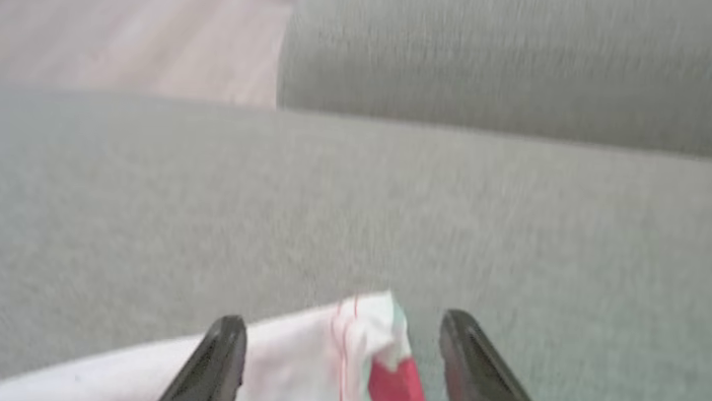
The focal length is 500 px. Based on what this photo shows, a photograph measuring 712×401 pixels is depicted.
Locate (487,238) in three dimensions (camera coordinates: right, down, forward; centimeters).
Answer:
(4.3, 1.3, 16.5)

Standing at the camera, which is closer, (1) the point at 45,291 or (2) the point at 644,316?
(2) the point at 644,316

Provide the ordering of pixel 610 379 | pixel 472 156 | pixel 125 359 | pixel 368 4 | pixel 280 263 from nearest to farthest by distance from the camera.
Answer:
1. pixel 610 379
2. pixel 125 359
3. pixel 280 263
4. pixel 472 156
5. pixel 368 4

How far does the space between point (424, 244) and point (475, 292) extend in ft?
0.085

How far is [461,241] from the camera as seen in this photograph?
0.166 metres

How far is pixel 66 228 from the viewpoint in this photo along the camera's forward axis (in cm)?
20.4

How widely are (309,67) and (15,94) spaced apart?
0.193 metres

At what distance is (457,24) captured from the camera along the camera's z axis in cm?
32.9

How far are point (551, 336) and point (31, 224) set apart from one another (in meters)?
0.209

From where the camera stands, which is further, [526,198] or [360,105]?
[360,105]

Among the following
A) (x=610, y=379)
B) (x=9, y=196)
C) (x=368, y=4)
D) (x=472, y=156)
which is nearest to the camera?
(x=610, y=379)

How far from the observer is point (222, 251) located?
7.04 inches

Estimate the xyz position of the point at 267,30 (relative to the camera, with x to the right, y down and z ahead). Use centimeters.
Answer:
(-18.1, -33.7, 107.9)

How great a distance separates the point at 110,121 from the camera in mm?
266

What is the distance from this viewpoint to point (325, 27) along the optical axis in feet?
1.235

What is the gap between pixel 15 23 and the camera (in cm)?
132.1

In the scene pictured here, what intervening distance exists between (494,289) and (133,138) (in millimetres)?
189

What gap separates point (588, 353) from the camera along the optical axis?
0.424ft

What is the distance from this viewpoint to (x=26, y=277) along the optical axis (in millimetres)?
186

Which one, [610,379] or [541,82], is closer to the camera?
[610,379]

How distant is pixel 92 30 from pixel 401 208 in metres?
1.306

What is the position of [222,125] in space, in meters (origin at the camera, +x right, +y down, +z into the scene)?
(-0.063, -0.035, 0.244)
